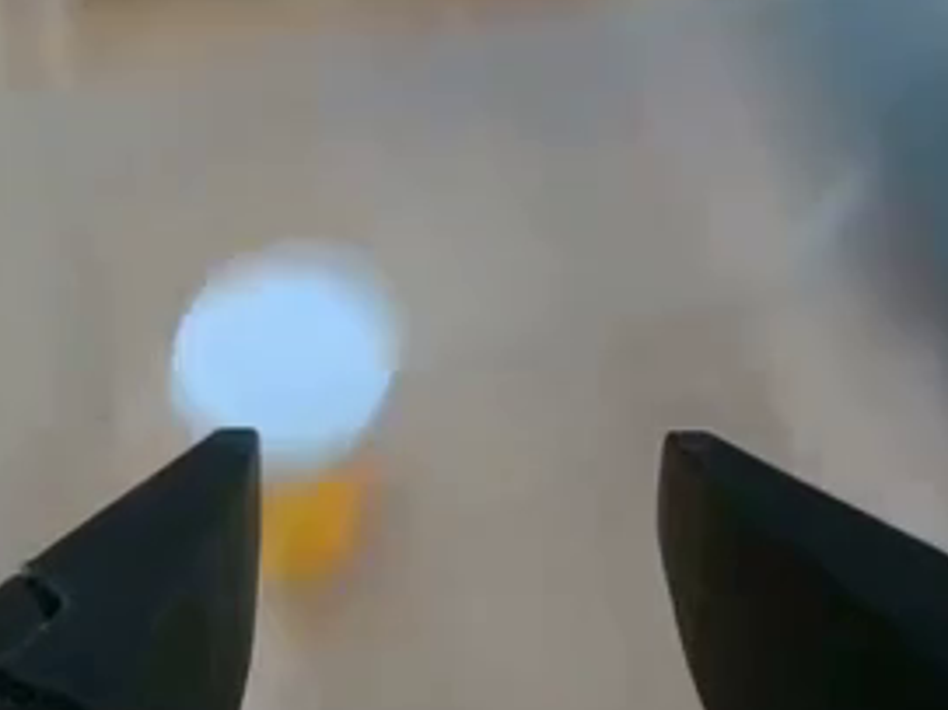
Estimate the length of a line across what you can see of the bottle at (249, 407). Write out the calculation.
Real size ≈ 2.3 cm
Endpoints: (173, 392), (368, 432)
Size in pixels = sqrt((368 - 173)^2 + (432 - 392)^2) = 199 px
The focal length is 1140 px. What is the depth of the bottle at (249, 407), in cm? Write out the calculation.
Depth = focal length * real size / size in pixels = 1140 * 2.3 / 199 = 13.2 cm
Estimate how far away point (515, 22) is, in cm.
23.8
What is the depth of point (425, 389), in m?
0.20
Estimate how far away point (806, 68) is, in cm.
23.7
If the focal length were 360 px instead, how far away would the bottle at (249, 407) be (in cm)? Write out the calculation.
Depth = focal length * real size / size in pixels = 360 * 2.3 / 199 = 4.2 cm
